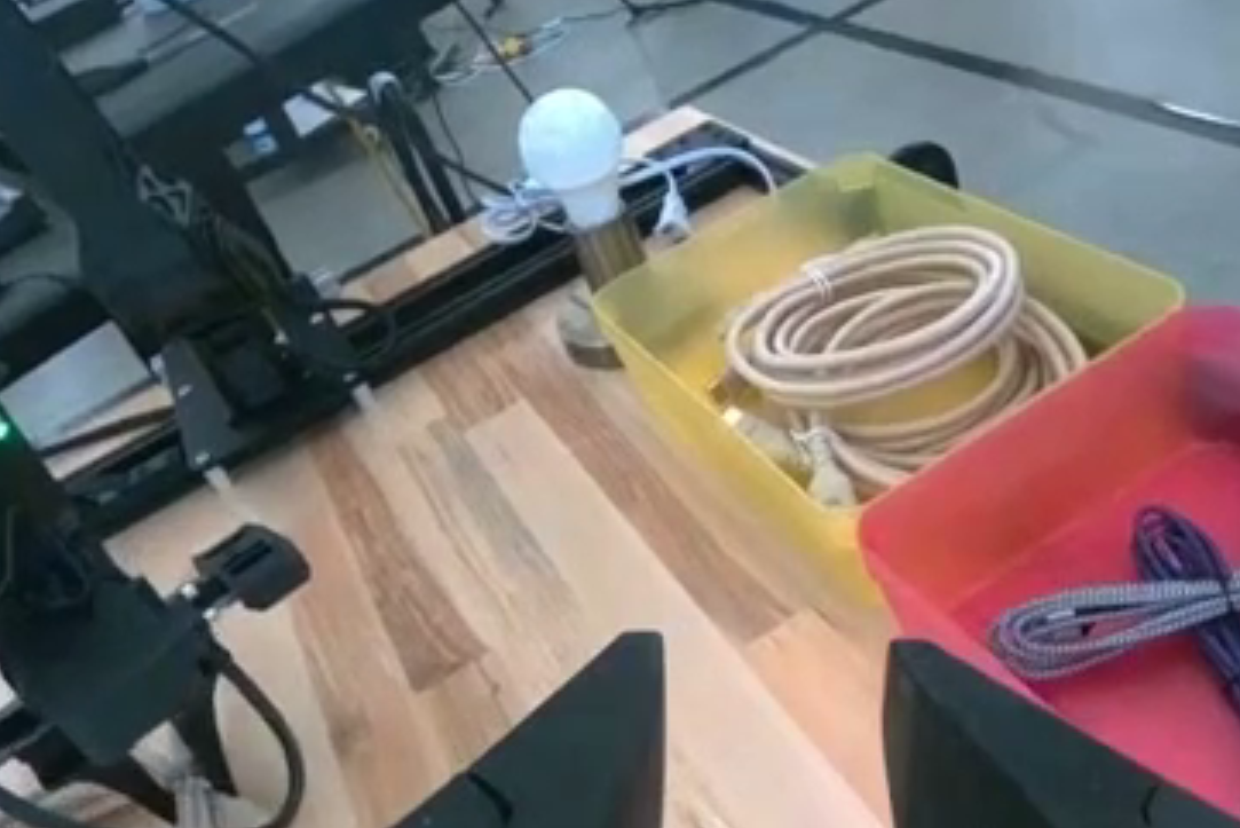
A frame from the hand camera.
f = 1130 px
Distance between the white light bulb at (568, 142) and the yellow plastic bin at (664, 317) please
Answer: About 10.9 centimeters
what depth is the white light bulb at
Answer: About 61.7 centimeters
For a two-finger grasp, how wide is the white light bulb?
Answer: About 5.2 centimeters
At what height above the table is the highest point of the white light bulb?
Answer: About 14.3 centimeters
